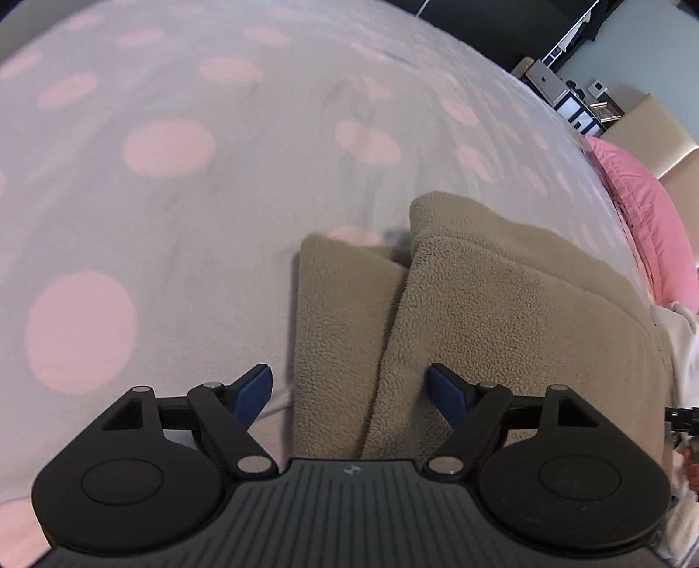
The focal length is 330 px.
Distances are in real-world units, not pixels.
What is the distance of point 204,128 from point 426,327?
22.0 cm

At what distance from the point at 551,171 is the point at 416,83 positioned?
348 millimetres

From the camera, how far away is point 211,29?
29.5cm

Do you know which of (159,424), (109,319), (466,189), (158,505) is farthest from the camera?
(466,189)

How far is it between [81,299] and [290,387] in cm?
12.2

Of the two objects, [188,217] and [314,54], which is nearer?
[188,217]

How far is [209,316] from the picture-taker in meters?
0.157

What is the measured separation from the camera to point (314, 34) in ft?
1.270

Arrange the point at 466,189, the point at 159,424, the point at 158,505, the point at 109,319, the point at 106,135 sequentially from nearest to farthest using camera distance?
the point at 158,505 → the point at 159,424 → the point at 109,319 → the point at 106,135 → the point at 466,189

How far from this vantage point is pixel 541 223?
39.8cm

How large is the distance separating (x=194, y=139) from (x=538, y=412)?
264 mm

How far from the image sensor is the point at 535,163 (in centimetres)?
52.0

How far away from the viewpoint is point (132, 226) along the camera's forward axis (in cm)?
15.8

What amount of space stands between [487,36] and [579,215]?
1868mm

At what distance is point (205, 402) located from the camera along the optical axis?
83mm

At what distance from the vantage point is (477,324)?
155 mm

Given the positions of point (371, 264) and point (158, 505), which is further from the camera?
point (371, 264)

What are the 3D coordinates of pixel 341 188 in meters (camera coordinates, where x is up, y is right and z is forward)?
(0.080, -0.008, 0.244)

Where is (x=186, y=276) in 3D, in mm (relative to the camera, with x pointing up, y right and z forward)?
(8, -90, 161)

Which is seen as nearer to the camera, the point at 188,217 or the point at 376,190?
the point at 188,217

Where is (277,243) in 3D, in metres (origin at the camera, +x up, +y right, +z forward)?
(0.030, -0.046, 0.197)

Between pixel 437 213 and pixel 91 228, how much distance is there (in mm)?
213

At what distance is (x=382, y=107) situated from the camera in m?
0.339
